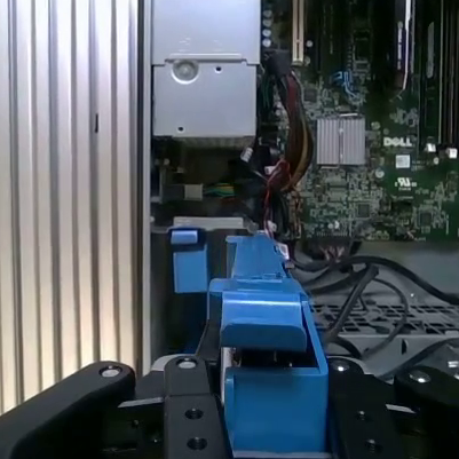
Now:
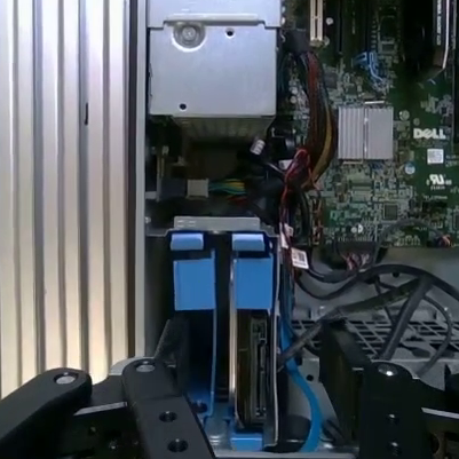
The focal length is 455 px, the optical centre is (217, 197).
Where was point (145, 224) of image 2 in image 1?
[150, 223]
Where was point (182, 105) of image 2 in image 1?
[180, 128]
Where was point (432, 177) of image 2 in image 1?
[399, 180]
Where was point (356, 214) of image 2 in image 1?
[333, 212]
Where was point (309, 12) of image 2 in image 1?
[292, 35]
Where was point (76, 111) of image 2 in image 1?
[87, 123]
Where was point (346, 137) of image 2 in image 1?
[323, 146]
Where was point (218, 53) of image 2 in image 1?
[209, 85]
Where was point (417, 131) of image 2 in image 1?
[386, 139]
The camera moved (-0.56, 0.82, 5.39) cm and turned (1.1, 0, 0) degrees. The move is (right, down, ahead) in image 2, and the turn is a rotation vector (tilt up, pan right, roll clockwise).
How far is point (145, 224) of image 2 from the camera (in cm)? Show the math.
Match in image 1: (150, 223)
Lens distortion: small
Corrected for the turn = (150, 223) rotated by (-1.1, 0, 0) degrees = (150, 232)
Disparity in y = 232 − 224 = 8 px, too small to triangulate
Depth ≈ 23.6 cm
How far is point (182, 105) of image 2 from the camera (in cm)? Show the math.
Match in image 1: (180, 128)
Lens distortion: small
Corrected for the turn = (180, 128) rotated by (-1.1, 0, 0) degrees = (180, 137)
Disparity in y = 137 − 105 = 32 px
Pixels from centre = 137 − 197 = -60 px
Depth = (focal length × move down − pixels from centre × move ahead) / disparity = (455 × 0.82 − (-60) × 5.39) / 32 = (373.1 − (-323.4)) / 32 = 696.5 / 32 = 21.8 cm
